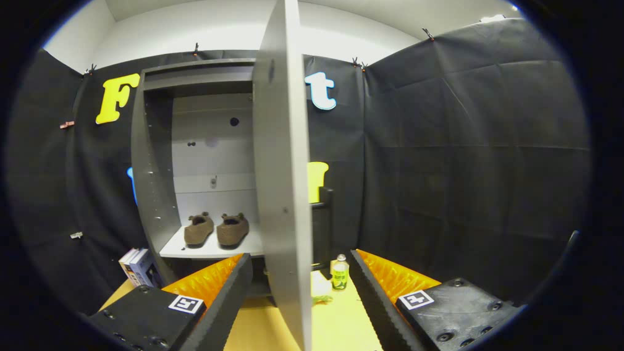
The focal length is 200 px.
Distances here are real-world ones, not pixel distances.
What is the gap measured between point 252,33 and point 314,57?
44.5 centimetres

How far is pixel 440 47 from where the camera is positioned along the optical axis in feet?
1.97

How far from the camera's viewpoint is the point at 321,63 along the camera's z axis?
40.42 inches

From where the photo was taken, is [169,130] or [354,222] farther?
[354,222]

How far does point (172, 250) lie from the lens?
46.2 centimetres

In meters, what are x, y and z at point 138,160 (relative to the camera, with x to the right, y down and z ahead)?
(-0.468, -0.041, 0.396)

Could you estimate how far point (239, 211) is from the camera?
0.77m

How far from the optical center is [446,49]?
0.58 m

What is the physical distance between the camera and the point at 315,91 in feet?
3.39

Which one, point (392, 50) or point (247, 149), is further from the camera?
point (392, 50)

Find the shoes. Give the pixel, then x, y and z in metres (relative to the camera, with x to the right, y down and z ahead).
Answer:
[233,232], at (-0.229, 0.197, 0.548)

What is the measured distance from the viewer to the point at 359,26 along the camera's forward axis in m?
1.15

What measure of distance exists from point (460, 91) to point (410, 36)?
1.41 meters

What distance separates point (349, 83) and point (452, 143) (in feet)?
2.40

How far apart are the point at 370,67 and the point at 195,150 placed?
3.671 feet

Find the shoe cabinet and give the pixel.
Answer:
(154, 186)

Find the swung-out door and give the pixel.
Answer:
[283, 186]

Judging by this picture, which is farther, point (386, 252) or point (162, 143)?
point (386, 252)

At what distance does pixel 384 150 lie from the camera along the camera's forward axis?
104.7 cm

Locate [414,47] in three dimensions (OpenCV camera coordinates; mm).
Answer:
(545, -745, 735)
